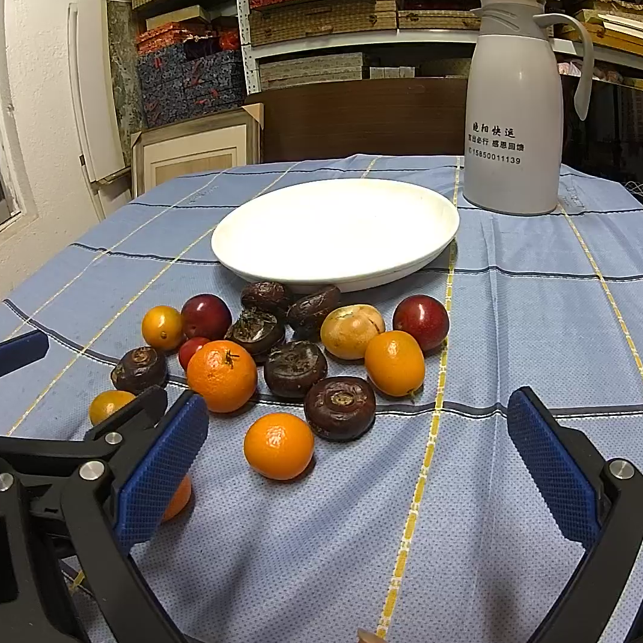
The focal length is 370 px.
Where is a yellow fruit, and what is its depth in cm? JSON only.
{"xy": [351, 327], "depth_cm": 23.5}
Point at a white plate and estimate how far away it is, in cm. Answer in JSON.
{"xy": [351, 234], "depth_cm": 40.6}
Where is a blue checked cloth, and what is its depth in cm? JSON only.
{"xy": [274, 571], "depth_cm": 13.1}
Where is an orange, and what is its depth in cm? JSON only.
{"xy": [278, 443], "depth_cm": 16.6}
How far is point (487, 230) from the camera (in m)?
0.409
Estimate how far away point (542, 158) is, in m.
0.403
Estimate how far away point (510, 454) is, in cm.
17.5
